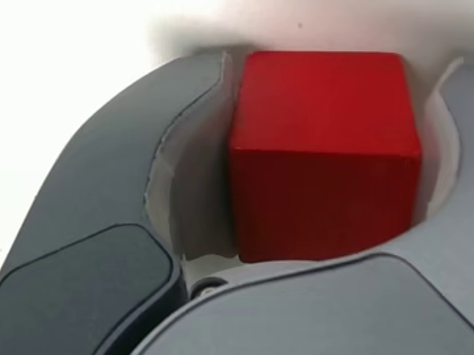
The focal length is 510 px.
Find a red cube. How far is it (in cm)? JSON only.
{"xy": [324, 140], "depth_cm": 10.8}
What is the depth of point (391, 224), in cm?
11.3
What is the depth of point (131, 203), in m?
0.079
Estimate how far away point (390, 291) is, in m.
0.058
